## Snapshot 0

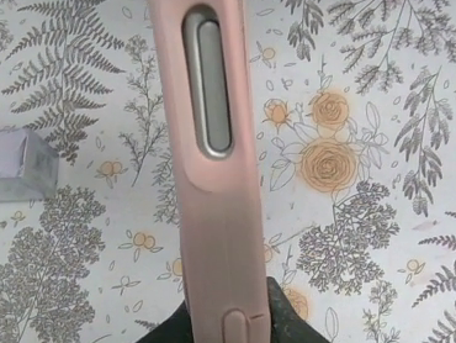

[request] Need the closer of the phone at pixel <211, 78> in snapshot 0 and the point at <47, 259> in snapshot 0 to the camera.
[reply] The phone at pixel <211, 78> in snapshot 0, it seems.
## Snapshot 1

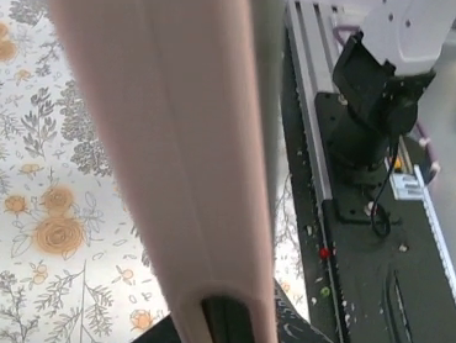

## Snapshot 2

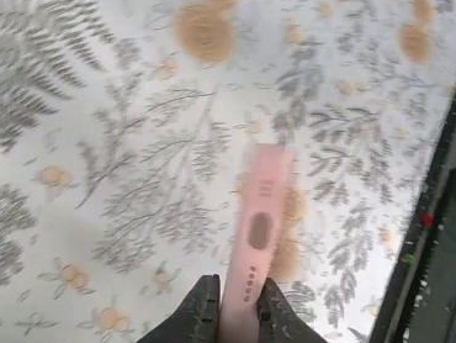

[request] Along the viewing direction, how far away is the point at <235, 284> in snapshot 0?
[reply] Somewhere near 67 millimetres.
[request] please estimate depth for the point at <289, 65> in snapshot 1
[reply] It's roughly 680 millimetres from the lens.
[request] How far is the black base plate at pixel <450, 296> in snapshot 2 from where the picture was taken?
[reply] Approximately 421 millimetres.
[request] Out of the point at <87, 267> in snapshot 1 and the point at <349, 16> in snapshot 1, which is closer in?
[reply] The point at <87, 267> in snapshot 1 is the nearer one.
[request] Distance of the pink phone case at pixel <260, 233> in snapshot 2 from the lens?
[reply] It's about 128 millimetres away.
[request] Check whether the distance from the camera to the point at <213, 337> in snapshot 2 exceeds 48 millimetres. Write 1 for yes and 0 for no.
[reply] 1
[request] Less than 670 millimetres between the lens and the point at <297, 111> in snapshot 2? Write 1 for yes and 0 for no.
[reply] 1
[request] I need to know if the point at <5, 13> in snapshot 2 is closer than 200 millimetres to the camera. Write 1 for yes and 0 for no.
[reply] 0
